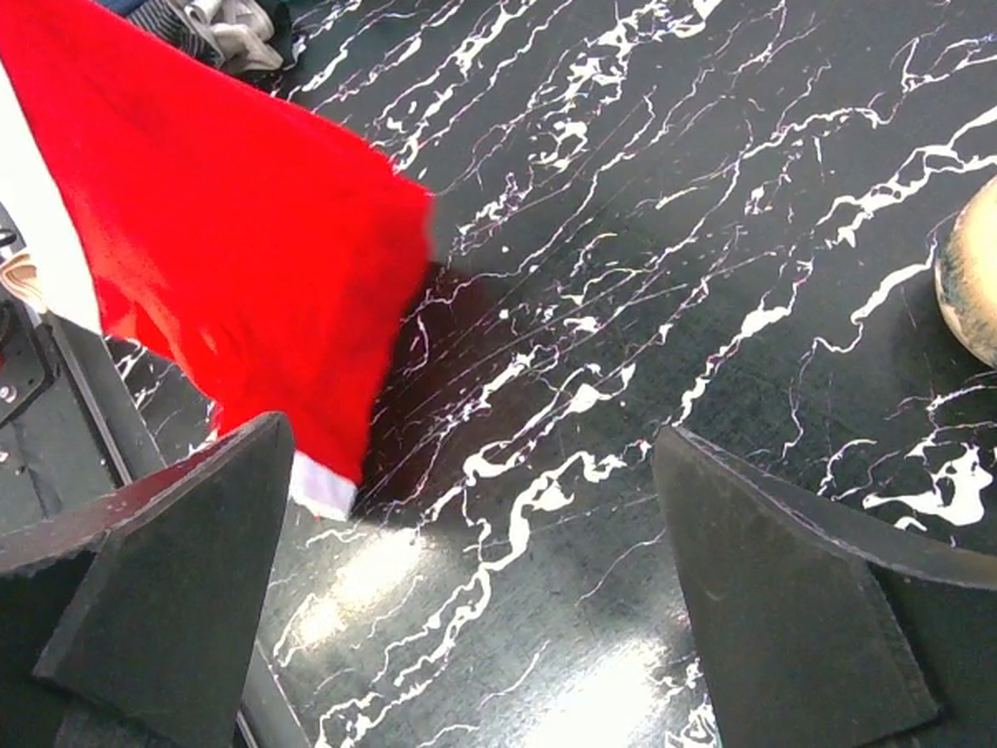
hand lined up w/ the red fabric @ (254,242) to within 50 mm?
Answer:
No.
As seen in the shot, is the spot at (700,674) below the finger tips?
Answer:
Yes.
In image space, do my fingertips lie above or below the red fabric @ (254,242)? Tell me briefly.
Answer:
The fingertips appear below the red fabric @ (254,242) in the picture.
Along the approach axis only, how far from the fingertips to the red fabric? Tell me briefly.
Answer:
About 131 mm along the axis.
